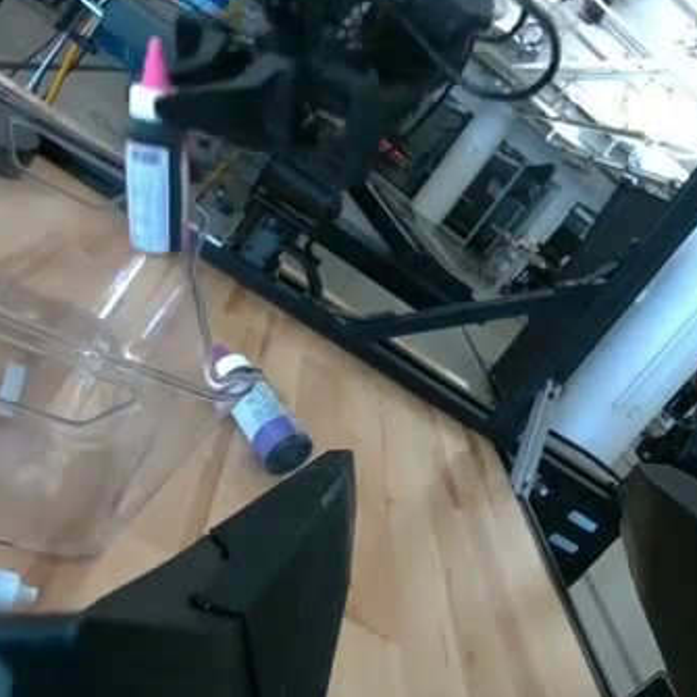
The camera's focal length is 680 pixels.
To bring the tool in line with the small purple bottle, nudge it left.
